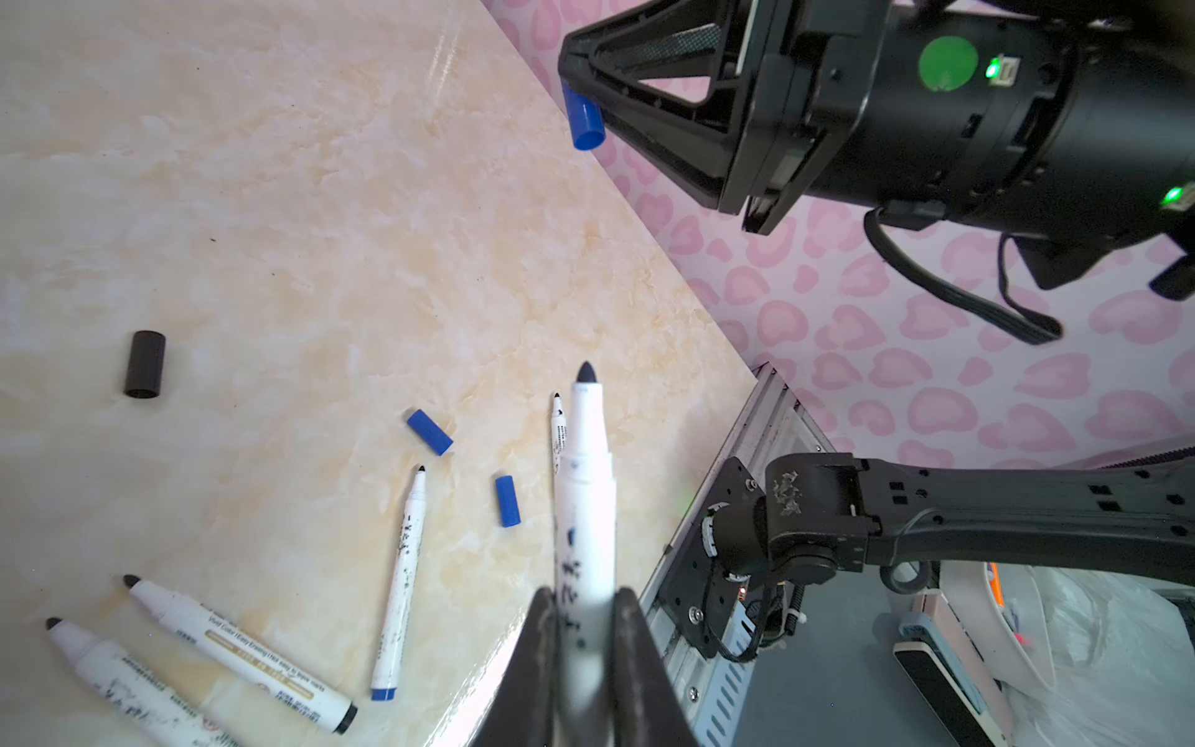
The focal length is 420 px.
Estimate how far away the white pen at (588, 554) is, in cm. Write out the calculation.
True size ≈ 1.2 cm
Edges: (555, 554), (616, 554)
Apparent size = 616 - 555 = 61 px
Depth = focal length · true size / apparent size = 420 · 1.2 / 61 = 8.3 cm
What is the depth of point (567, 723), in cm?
7.9
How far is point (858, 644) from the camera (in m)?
0.483
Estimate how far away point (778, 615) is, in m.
0.419
